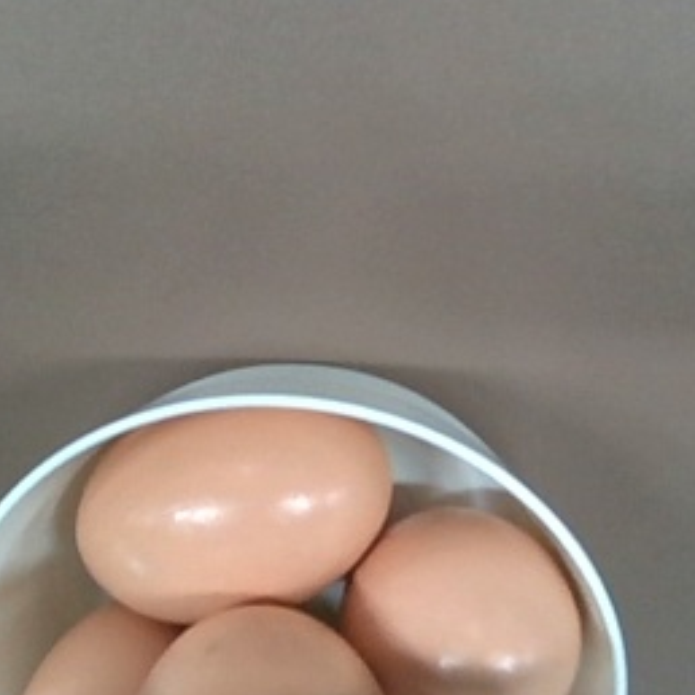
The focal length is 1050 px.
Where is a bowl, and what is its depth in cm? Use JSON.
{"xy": [22, 588], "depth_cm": 19.3}
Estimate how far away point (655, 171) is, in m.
0.187
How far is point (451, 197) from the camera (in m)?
0.191
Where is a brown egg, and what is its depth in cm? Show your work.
Pixel: (214, 513)
Edges: (76, 540), (388, 479)
Apparent size = sqrt((388 - 76)^2 + (540 - 479)^2) = 318 px
Real size: about 5.5 cm
Depth = focal length * real size / apparent size = 1050 * 5.5 / 318 = 18.2 cm
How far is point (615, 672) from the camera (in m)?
0.182
